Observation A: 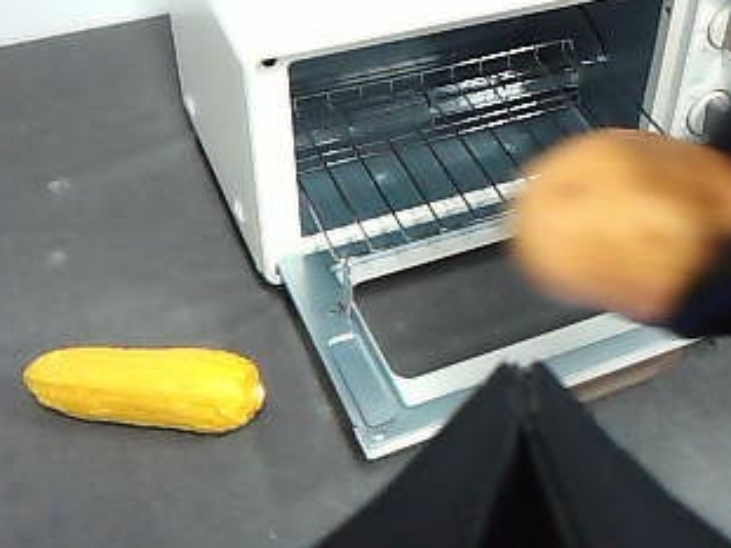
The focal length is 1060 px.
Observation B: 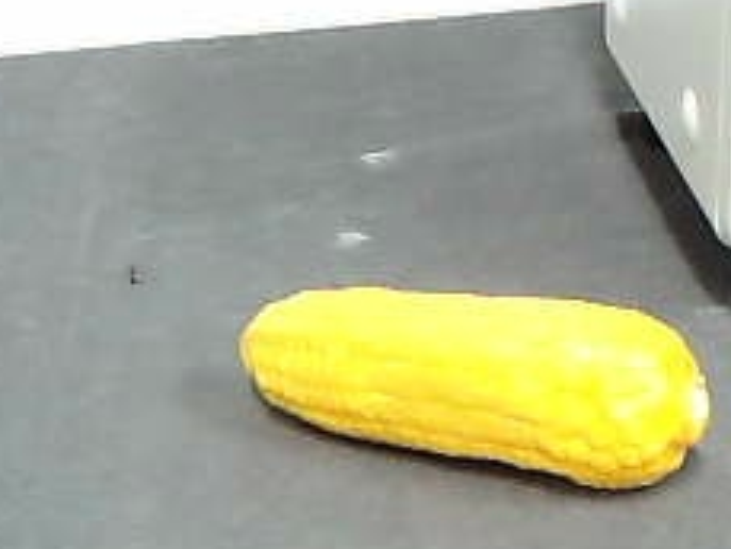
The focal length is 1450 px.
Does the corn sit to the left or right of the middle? Right
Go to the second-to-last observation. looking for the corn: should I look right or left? Left
